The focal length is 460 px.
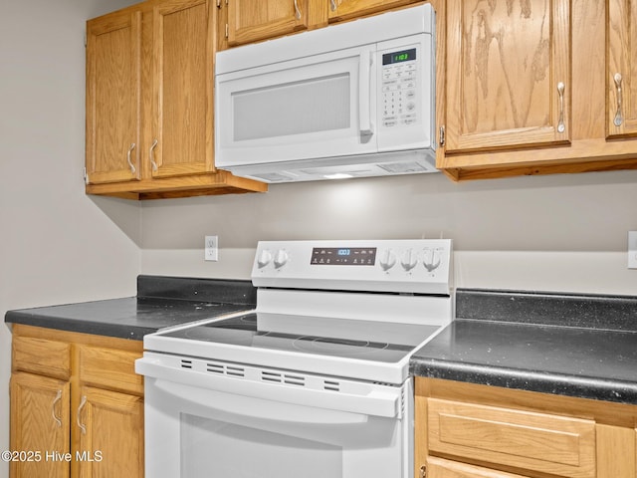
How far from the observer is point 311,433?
1.17m

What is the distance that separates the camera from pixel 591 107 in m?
1.23

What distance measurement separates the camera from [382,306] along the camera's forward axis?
1.67 m

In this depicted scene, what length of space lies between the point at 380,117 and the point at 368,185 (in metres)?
0.44

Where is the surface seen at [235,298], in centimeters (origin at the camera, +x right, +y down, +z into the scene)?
(-37, 27, 208)

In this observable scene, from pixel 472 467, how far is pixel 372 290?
72cm

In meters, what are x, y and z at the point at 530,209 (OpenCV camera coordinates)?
(0.71, -0.10, 1.57)

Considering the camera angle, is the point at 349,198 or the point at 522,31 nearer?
the point at 522,31

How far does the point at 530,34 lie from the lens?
130 cm

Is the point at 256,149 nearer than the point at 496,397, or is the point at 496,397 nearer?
the point at 496,397

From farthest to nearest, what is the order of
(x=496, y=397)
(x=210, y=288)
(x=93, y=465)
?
(x=210, y=288)
(x=93, y=465)
(x=496, y=397)

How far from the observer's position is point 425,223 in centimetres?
173

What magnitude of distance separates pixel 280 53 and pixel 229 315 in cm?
98

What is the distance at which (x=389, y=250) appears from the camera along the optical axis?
66.4 inches

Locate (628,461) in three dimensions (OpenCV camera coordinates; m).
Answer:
(0.62, 0.45, 0.93)

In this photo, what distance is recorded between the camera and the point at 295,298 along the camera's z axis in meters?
1.82

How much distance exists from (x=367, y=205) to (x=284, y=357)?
2.68ft

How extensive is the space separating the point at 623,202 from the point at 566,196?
16cm

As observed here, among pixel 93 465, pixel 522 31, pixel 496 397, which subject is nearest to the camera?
pixel 496 397

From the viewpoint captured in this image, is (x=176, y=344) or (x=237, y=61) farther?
(x=237, y=61)

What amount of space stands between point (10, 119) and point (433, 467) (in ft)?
6.31

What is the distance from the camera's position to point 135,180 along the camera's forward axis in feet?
6.48

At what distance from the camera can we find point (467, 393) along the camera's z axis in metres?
1.07
